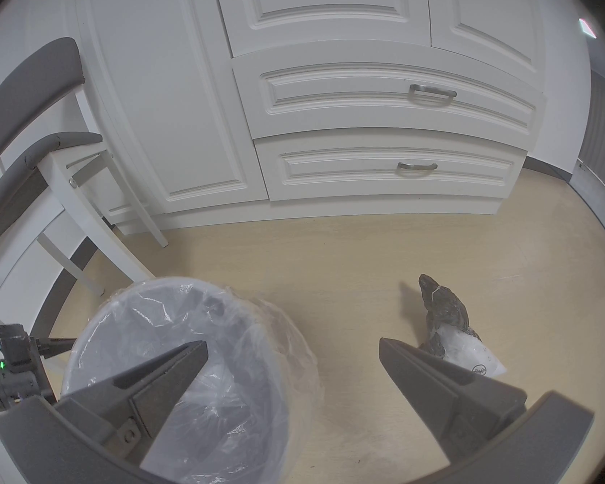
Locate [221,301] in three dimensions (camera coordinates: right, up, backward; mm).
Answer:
(-67, -49, -142)

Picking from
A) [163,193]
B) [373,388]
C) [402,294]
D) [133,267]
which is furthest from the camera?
[163,193]

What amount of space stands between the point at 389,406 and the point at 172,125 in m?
0.75

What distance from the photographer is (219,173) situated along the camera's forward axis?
0.47 meters

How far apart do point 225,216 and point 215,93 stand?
370 millimetres

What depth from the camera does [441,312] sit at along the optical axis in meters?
0.24

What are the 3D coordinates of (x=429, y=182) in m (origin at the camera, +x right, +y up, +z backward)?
(0.348, 0.164, -0.449)

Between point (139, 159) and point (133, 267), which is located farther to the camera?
point (139, 159)

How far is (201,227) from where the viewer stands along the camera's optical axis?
0.63 m

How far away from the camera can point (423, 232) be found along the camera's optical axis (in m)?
0.49

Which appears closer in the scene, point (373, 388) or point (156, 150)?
point (373, 388)

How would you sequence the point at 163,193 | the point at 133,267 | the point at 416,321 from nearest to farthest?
the point at 133,267, the point at 416,321, the point at 163,193

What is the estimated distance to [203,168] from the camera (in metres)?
0.46

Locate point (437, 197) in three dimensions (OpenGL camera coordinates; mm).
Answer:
(407, 136, -491)

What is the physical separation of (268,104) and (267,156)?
12.4 centimetres

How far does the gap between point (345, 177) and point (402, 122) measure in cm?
19.1

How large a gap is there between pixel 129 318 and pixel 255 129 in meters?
0.41

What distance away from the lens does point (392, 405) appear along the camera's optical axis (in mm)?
232

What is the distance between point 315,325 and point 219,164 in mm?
459

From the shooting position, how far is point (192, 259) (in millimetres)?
524

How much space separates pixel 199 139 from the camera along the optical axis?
39.6 cm

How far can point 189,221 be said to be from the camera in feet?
2.01

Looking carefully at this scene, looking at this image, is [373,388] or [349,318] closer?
[373,388]
